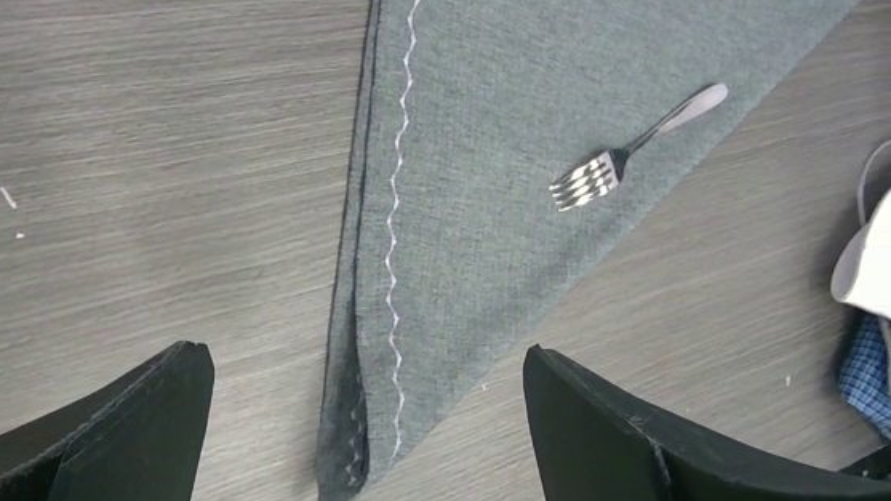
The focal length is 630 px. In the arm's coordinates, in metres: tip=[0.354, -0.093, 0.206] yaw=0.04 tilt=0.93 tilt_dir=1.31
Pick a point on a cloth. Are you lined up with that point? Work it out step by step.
Cloth: at (544, 21)
Spot straight below the gripper: (233, 312)
Offset right in the picture ≈ 0.188 m
Offset up in the picture ≈ 0.177 m
Picture right, in the arm's axes = (cos(yaw), sin(yaw)) = (cos(0.04), sin(0.04)) = (0.999, 0.040)
Picture up, in the arm's axes = (-sin(yaw), cos(yaw)) = (-0.040, 0.999)
Move = offset right × picture right + offset up × picture up = 0.188 × (0.999, 0.040) + 0.177 × (-0.040, 0.999) = (0.181, 0.184) m
New position = tip + move = (0.354, -0.093) + (0.181, 0.184) = (0.535, 0.091) m
Length of the move = √(0.181² + 0.184²) = 0.258 m
Lined up (within 0.02 m)? 0.258 ≥ 0.02, so no
